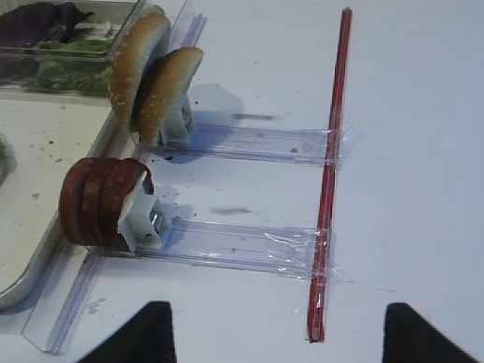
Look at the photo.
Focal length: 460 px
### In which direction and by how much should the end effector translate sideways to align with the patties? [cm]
12.0 centimetres left

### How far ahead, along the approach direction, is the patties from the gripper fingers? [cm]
18.4 centimetres

